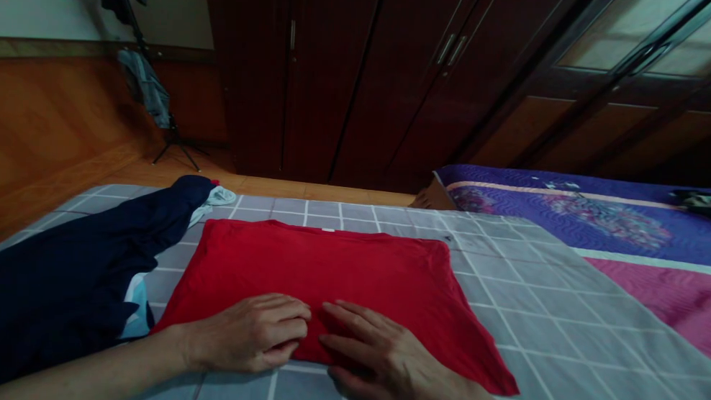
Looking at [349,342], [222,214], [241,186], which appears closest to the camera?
[349,342]

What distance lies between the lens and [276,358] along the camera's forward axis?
20.3 centimetres

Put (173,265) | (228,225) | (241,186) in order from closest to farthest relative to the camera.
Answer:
(173,265), (228,225), (241,186)

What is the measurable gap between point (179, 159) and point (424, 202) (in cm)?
193.5

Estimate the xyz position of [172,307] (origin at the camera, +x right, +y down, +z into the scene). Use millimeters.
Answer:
(-225, 178, 230)

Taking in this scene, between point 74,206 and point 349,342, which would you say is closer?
point 349,342

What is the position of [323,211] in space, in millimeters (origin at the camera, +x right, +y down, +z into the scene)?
(-68, 32, 473)

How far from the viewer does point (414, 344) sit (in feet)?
0.823

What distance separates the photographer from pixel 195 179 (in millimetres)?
417

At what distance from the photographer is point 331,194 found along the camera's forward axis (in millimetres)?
1703

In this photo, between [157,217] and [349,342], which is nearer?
[349,342]

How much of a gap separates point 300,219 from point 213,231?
0.164 meters

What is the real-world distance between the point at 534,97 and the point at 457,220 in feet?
3.974

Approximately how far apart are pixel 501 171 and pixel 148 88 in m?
1.951

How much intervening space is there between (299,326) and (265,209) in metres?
0.295

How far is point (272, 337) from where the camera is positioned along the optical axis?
0.640 feet

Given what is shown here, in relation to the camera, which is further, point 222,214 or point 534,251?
point 534,251

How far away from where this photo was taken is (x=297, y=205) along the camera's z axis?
0.471m

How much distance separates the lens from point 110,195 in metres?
0.357

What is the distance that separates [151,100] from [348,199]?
4.903 ft

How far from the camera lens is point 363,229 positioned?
0.449 m

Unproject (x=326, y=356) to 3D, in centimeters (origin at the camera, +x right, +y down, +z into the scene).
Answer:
(-3.1, 22.9, 23.9)

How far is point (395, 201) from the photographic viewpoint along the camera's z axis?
1.773 metres
